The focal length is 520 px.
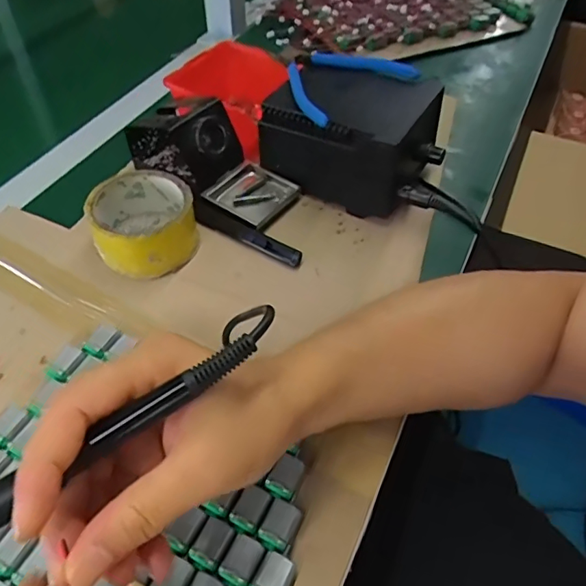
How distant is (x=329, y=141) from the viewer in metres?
0.45

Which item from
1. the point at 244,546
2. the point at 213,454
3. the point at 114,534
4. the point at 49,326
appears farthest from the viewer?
the point at 49,326

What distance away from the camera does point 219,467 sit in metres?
0.23

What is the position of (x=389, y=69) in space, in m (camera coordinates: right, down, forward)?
(0.093, -0.214, 0.499)

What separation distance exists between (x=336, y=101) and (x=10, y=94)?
0.82 m

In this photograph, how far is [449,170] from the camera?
22.02 inches

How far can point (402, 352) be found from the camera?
0.31 metres

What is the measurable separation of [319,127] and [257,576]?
341 mm

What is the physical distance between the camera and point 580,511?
3.297 ft

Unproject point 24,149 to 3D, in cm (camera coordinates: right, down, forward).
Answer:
(-56.4, -30.2, 109.5)

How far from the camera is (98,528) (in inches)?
8.02

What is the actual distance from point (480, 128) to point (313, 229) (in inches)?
11.60

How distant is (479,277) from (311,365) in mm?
160

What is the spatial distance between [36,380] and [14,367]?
2.1 centimetres

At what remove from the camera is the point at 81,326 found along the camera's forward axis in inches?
16.17

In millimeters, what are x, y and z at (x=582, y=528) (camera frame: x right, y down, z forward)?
(558, 453, 1002)

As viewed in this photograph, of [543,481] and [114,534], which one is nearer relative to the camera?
[114,534]

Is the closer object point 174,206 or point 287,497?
point 287,497

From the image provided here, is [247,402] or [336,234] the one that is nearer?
[247,402]

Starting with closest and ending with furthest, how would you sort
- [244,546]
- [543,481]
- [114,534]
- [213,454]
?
1. [114,534]
2. [213,454]
3. [244,546]
4. [543,481]

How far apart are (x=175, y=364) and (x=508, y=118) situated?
0.57 m

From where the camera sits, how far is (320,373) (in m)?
0.28

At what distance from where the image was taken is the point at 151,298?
1.394 feet
